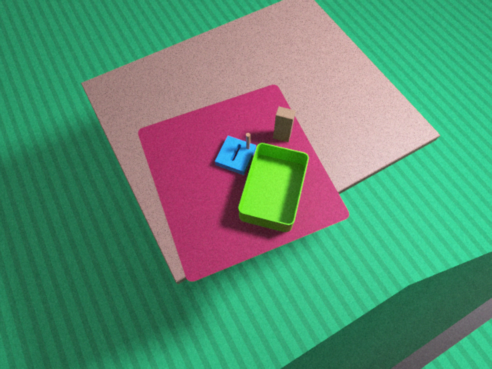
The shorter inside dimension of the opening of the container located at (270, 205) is 12 centimetres.
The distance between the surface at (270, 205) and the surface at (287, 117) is 21 centimetres.
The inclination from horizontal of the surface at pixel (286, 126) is 90 degrees.
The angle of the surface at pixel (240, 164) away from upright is 89 degrees.
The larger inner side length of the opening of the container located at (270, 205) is 18 centimetres.
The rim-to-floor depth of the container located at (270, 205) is 5 centimetres.
